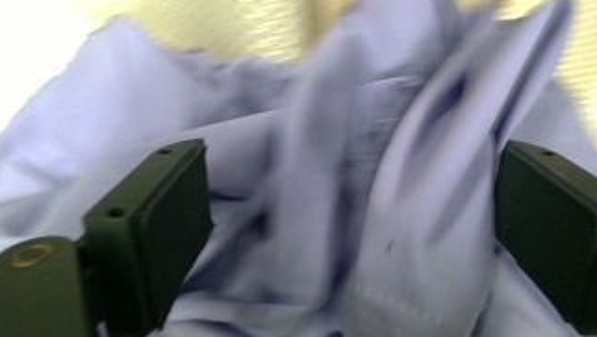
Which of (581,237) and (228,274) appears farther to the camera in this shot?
(228,274)

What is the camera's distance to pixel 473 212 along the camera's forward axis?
0.12m

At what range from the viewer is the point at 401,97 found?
0.478ft

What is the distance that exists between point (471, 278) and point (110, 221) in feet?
0.31

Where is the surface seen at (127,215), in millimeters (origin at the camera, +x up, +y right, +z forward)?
(-8, -30, 73)

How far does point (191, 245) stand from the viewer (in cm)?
10.0

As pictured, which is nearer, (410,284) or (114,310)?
(114,310)

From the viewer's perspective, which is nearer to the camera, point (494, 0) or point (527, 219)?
point (527, 219)

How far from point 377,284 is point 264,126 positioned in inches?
2.54

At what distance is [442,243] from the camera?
0.12m

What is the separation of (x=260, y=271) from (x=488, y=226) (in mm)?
79

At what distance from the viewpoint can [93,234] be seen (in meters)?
0.07

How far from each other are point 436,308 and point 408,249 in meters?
0.02

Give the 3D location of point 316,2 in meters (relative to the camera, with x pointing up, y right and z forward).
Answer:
(0.089, 0.010, 0.214)

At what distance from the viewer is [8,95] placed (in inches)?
9.42

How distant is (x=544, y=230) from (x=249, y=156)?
0.308 feet

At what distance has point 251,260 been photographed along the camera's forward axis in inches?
5.87

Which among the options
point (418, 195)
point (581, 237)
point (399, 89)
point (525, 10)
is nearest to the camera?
point (581, 237)

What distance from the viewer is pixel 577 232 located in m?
0.07

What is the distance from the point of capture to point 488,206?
11.7 cm

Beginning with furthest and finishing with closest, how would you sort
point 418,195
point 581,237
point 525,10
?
point 525,10 > point 418,195 > point 581,237

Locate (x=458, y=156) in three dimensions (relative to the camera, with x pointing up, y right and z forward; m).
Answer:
(0.003, 0.046, 0.113)
